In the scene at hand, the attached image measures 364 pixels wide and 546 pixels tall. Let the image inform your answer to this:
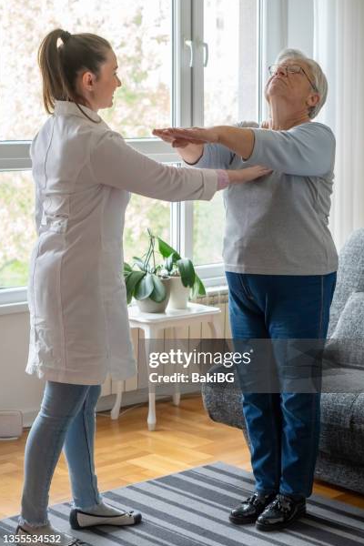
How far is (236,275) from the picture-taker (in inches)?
107

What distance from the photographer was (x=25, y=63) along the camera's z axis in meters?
3.82

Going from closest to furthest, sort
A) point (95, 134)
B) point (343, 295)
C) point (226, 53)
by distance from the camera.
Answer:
point (95, 134), point (343, 295), point (226, 53)

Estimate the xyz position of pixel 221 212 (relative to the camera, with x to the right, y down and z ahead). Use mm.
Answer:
(203, -310, 4727)

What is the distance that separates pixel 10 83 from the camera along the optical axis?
3.80 meters

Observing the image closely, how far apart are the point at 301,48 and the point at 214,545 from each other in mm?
2931

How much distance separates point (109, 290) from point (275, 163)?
570 mm

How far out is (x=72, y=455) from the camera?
265 centimetres

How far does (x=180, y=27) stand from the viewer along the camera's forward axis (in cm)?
434

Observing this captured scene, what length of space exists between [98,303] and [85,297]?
0.04 metres

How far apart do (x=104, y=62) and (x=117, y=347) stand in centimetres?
77

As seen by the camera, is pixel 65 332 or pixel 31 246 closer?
pixel 65 332

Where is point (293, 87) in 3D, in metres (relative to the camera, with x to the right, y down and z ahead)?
(0.32, -0.53, 2.66)

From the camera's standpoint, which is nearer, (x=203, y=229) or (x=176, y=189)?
(x=176, y=189)

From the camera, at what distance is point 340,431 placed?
9.52 ft

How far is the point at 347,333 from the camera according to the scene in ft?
11.4

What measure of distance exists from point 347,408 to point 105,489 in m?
0.87

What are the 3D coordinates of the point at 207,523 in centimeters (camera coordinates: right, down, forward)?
(8, 76, 280)

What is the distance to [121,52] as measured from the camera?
4.18 metres

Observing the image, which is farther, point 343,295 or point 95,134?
point 343,295

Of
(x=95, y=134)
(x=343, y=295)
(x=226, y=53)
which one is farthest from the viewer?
(x=226, y=53)

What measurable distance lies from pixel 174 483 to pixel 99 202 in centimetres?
119

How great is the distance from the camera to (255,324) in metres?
2.74
